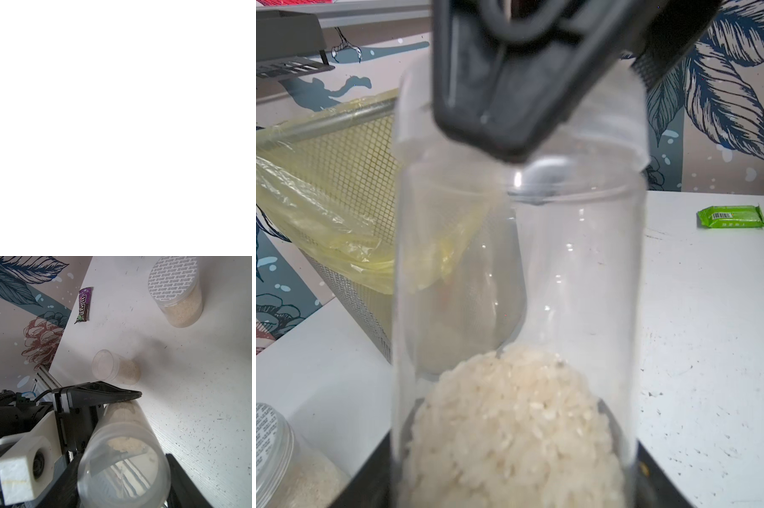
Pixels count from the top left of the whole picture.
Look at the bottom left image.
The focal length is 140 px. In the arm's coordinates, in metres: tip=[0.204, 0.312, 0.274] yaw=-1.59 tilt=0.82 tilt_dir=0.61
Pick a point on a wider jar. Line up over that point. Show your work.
Wider jar: pixel (174, 292)
Spot straight below the gripper: (125, 461)
Error right in the image ≈ 0.011 m
Error up in the image ≈ 0.207 m
Image right, in the arm's axes = (cos(yaw), sin(yaw)) = (cos(-1.59), sin(-1.59)) = (-0.019, -1.000)
Image up, in the arm's axes = (-sin(yaw), cos(yaw)) = (1.000, -0.019)
Move = error right × image right + error up × image up = 0.011 × (-0.019, -1.000) + 0.207 × (1.000, -0.019) = (0.207, -0.015) m
New position = tip + move = (0.204, 0.312) + (0.207, -0.015) = (0.411, 0.297) m
Distance to move = √(0.207² + (-0.015)²) = 0.208 m
Already lined up (within 0.02 m)? 0.208 ≥ 0.02, so no
